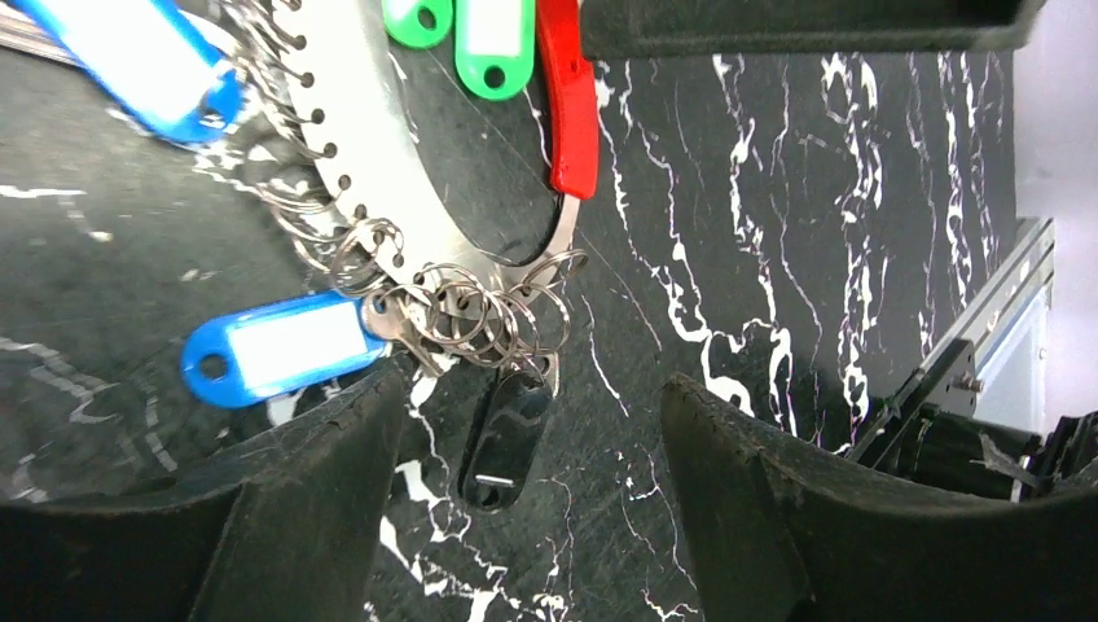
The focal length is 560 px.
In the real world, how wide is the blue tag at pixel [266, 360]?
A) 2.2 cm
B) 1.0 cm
A)
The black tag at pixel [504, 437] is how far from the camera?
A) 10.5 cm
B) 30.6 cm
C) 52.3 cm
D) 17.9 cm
D)
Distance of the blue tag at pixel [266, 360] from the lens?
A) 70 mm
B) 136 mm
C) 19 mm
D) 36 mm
B)
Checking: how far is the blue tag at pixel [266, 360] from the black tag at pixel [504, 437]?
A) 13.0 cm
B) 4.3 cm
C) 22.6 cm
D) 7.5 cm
D)
